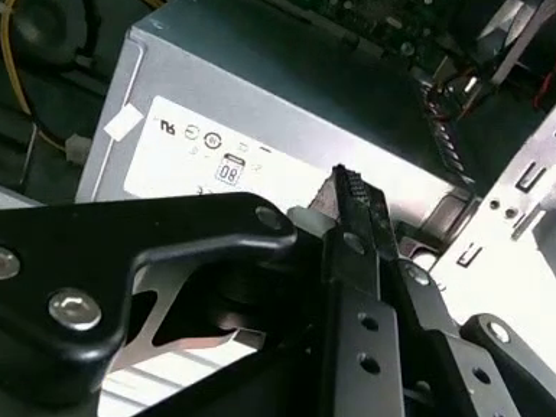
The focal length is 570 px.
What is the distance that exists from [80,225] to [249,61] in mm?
149

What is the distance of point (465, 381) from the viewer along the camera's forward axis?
0.288 ft

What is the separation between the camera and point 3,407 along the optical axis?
7.2cm

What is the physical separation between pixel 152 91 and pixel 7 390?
0.497 feet

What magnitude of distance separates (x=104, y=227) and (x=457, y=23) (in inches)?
8.83

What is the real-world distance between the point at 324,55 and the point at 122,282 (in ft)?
0.774

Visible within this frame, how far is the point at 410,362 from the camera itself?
104 mm

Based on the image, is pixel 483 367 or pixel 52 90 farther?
pixel 52 90

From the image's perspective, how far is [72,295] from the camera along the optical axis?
0.079 meters

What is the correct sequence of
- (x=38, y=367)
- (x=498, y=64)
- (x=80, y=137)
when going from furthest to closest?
(x=80, y=137)
(x=498, y=64)
(x=38, y=367)

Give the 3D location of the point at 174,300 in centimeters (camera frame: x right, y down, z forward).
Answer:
(-1.9, 1.7, 10.4)

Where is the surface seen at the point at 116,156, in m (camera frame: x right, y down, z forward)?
(-0.062, -0.020, 0.223)

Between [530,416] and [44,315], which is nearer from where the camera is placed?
[44,315]

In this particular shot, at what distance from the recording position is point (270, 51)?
25.6cm

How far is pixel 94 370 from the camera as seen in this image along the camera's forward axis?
0.074 meters

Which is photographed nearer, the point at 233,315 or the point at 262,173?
the point at 233,315

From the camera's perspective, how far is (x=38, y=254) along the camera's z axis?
8.3cm

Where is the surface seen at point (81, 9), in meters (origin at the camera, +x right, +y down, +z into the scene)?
(-0.115, -0.117, 0.349)

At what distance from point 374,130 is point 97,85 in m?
0.214

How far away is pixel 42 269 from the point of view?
8.1cm

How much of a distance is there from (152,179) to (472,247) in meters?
0.126

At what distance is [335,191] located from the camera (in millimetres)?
153

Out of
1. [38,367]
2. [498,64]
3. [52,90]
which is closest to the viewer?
[38,367]
